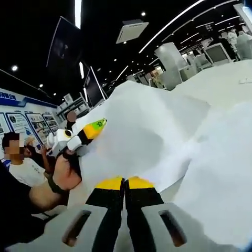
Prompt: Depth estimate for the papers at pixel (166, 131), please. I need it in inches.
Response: 6.6 in.

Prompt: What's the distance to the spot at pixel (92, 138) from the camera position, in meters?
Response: 0.228 m, roughly.

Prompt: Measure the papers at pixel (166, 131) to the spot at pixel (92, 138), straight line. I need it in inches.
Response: Roughly 5.9 in in a straight line.

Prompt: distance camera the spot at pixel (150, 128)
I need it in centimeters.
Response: I'd say 18.0 cm.

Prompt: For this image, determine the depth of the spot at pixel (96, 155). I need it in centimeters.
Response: 21.4 cm from the camera.

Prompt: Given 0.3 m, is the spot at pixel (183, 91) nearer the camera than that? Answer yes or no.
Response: no

